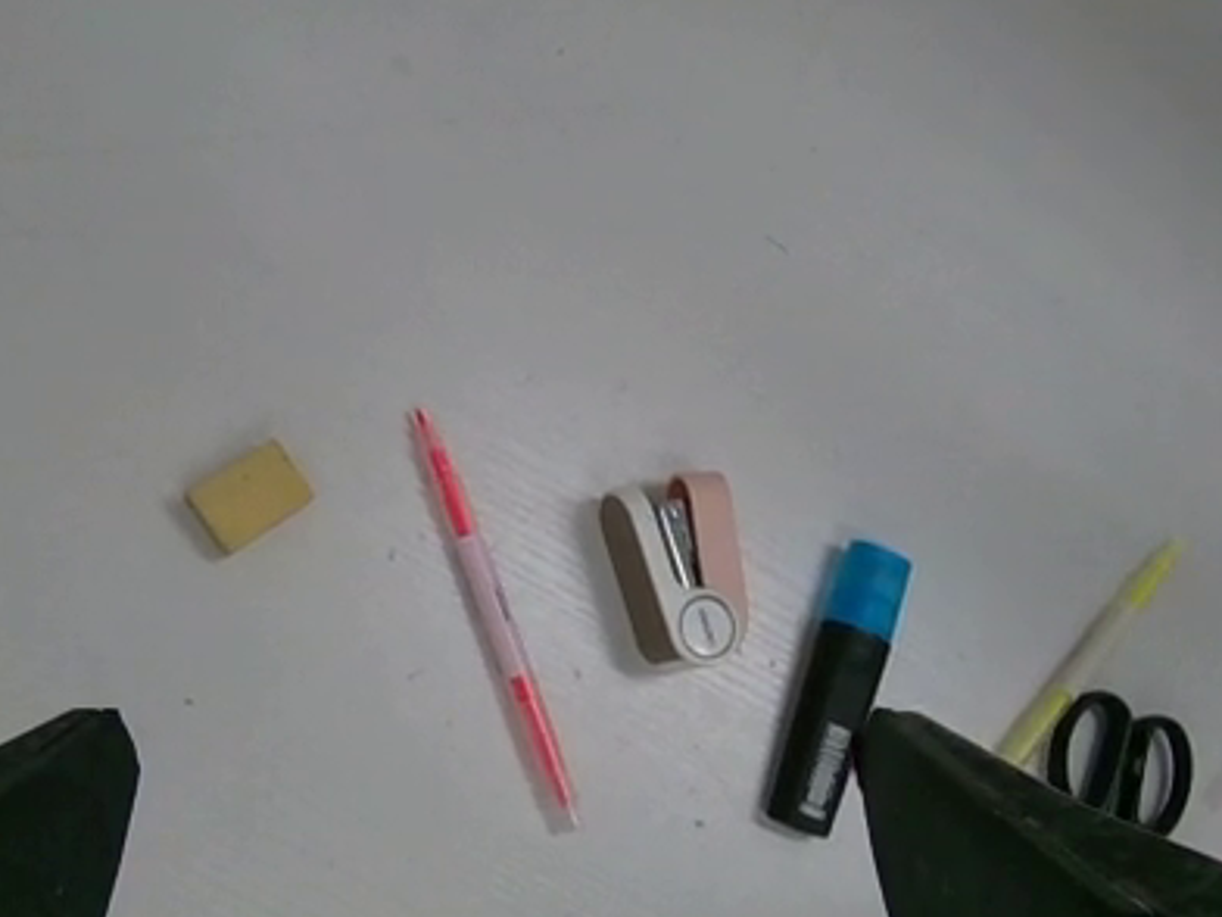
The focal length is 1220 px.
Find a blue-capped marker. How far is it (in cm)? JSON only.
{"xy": [861, 606], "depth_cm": 43.0}
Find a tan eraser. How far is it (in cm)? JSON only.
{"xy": [254, 491], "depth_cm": 37.0}
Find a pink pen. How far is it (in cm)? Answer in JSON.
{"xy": [475, 559], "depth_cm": 39.6}
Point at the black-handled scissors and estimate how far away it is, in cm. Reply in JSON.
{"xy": [1126, 740], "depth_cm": 47.2}
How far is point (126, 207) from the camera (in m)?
0.379
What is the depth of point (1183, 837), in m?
0.482
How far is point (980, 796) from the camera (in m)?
0.111
